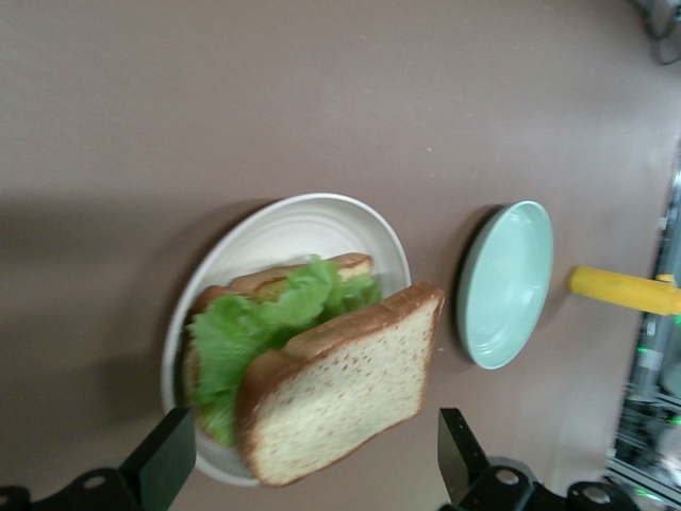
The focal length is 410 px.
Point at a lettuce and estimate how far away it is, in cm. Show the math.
Position in the image: (237, 329)
Opposite edges: (191, 402), (333, 263)
Size in pixels = √((333 − 191)² + (402 − 263)²) = 199 px
True size ≈ 11.9 cm
Depth = focal length × true size / size in pixels = 410 × 11.9 / 199 = 24.5 cm
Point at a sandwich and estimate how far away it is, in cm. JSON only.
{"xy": [303, 364], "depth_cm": 22.1}
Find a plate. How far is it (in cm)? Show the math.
Position in the image: (509, 260)
Opposite edges: (483, 367), (524, 201)
Size in pixels = √((524 − 483)² + (367 − 201)²) = 171 px
True size ≈ 19.4 cm
Depth = focal length × true size / size in pixels = 410 × 19.4 / 171 = 46.5 cm
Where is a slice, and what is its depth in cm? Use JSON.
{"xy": [346, 380], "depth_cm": 24.7}
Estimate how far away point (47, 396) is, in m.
0.20
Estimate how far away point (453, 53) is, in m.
0.36
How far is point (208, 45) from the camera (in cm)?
22.1
